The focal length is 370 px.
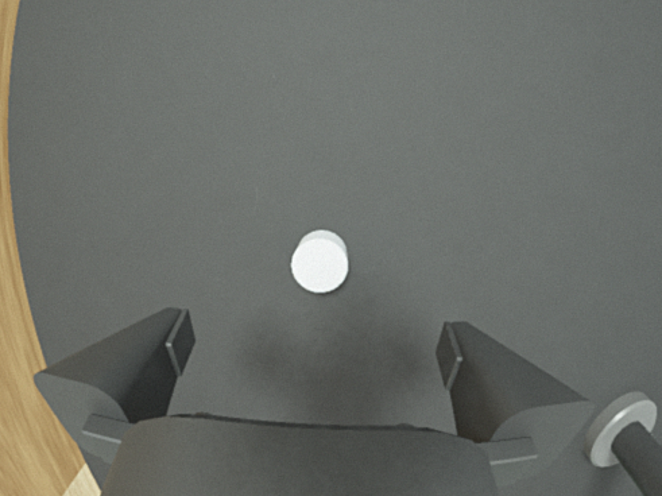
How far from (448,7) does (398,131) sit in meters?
0.094

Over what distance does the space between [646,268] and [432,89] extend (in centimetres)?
23.7

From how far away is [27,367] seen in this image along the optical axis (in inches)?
18.11

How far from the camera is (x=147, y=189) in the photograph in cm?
23.5

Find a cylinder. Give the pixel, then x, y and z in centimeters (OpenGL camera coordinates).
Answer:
(320, 262), at (-0.6, -0.8, -21.7)

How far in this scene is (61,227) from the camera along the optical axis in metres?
0.244

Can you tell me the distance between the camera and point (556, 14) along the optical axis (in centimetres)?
19.4

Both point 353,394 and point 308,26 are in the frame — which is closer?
point 308,26

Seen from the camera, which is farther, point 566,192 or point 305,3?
point 566,192

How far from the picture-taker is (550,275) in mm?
241

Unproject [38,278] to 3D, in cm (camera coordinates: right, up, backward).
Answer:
(-25.8, -2.5, -25.7)

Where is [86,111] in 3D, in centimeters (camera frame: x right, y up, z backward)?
(-18.0, 10.2, -22.2)

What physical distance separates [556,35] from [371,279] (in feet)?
0.723

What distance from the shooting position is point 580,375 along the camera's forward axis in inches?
10.34

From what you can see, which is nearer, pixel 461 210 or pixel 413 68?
pixel 413 68

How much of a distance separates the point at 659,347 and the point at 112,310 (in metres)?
0.501

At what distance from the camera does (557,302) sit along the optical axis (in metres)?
0.246

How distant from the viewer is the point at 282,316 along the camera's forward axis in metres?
0.255
